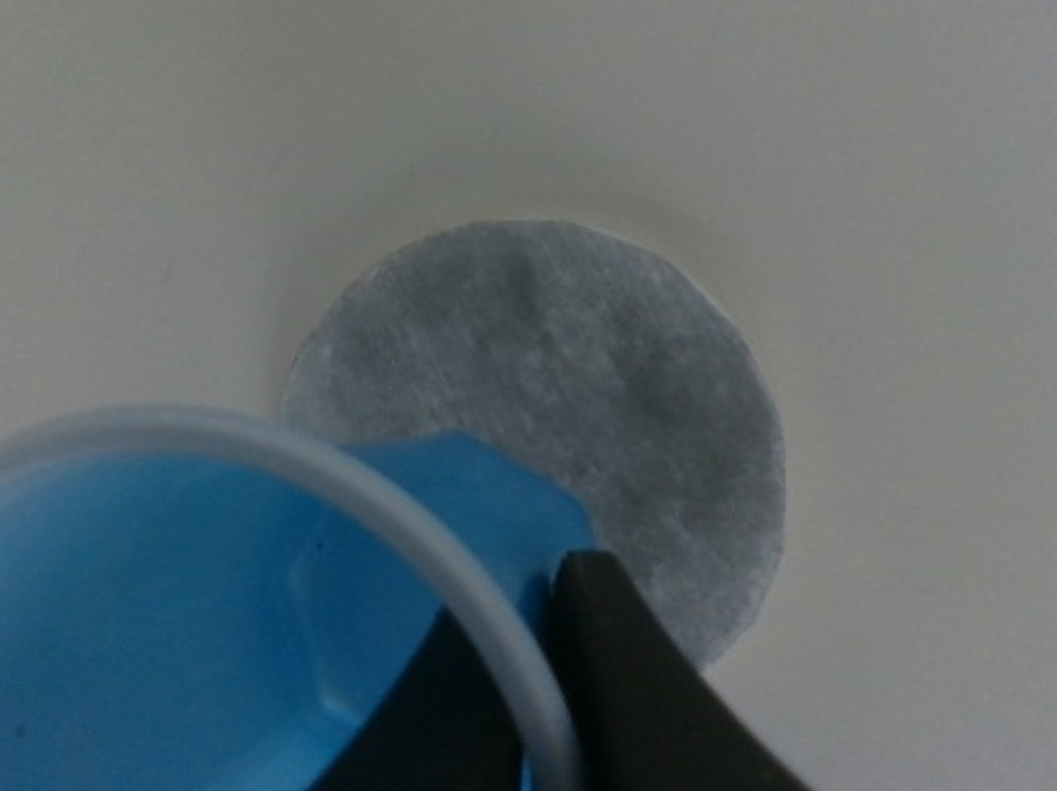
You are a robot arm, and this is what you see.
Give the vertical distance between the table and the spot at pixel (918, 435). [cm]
0.0 centimeters
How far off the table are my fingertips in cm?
7.8 centimeters
